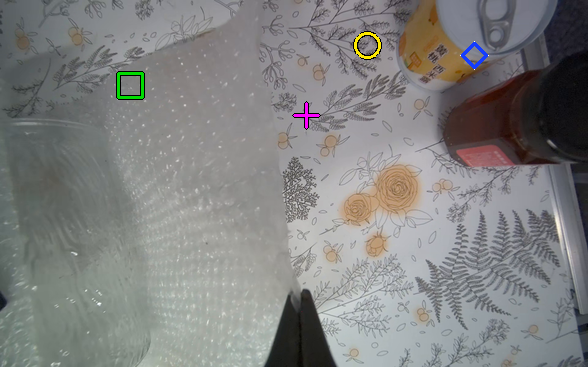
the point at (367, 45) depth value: 20 cm
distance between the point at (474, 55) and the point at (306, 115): 13 cm
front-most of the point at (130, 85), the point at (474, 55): the point at (474, 55)
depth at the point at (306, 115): 20 cm
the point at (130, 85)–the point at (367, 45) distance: 23 cm
